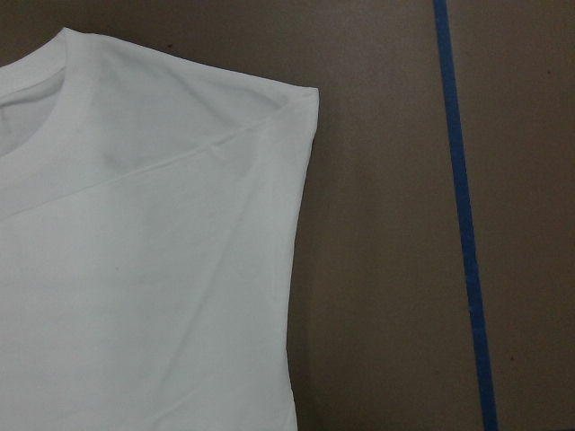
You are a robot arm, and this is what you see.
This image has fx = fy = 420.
i need the depth for pixel (234, 224)
Use a full sentence.

Pixel (234, 224) lies at roughly 31.4 cm from the camera.

How far away from the viewer does pixel (367, 317) sit? Use a full sentence.

Pixel (367, 317) lies at roughly 30.5 cm from the camera.

How far into the scene is pixel (515, 412), counting from the camera? Use a full sentence.

Looking through the camera, pixel (515, 412) is about 29.3 cm away.

What's the distance from my viewpoint to pixel (42, 195)? Use a full sentence.

The estimated depth of pixel (42, 195) from the camera is 32.7 cm.

